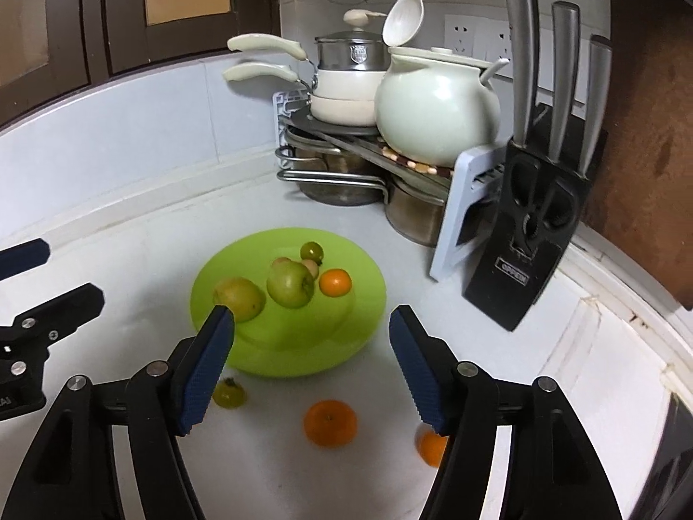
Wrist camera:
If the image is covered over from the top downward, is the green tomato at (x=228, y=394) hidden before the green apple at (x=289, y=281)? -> no
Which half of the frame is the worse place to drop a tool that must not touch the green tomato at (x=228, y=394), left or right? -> left
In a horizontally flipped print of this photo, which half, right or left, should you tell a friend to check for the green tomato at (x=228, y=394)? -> right
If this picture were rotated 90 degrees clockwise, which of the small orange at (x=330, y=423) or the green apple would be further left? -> the small orange
